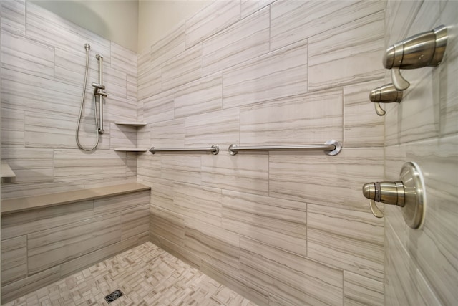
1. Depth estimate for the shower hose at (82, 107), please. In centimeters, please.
From the viewpoint of this photo, the shower hose at (82, 107) is 173.1 cm away.
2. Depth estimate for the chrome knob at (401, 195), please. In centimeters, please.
From the viewpoint of this photo, the chrome knob at (401, 195) is 48.8 cm away.
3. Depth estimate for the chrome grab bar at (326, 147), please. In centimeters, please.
From the viewpoint of this photo, the chrome grab bar at (326, 147) is 94.8 cm away.
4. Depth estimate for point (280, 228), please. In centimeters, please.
From the viewpoint of this photo, point (280, 228) is 110.9 cm away.
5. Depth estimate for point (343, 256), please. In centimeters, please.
From the viewpoint of this photo, point (343, 256) is 94.0 cm away.
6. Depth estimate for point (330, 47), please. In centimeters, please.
From the viewpoint of this photo, point (330, 47) is 97.0 cm away.
